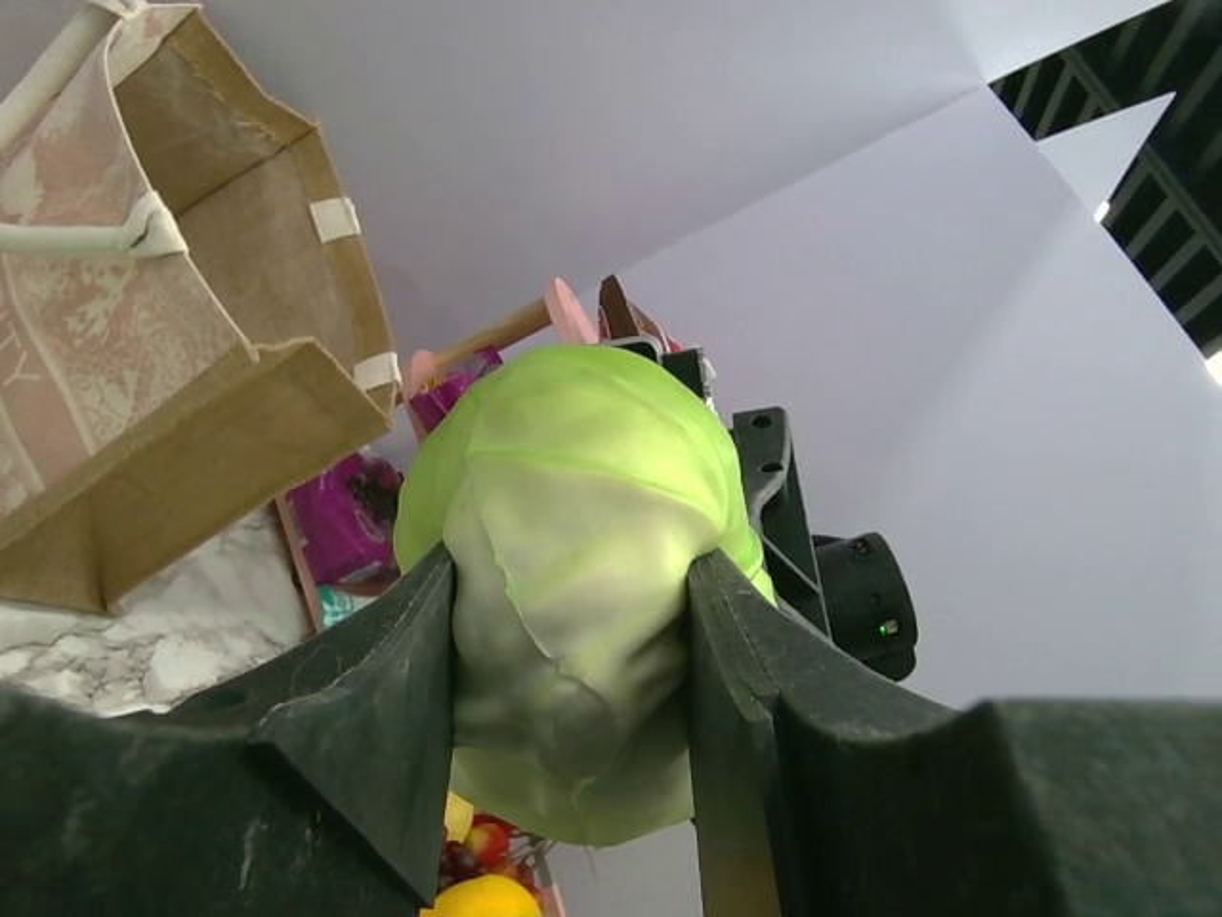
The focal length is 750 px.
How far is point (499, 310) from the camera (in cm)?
95.9
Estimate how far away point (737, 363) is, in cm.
93.7
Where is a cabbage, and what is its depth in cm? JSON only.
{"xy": [575, 482], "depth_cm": 12.3}
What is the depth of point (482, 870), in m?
0.685
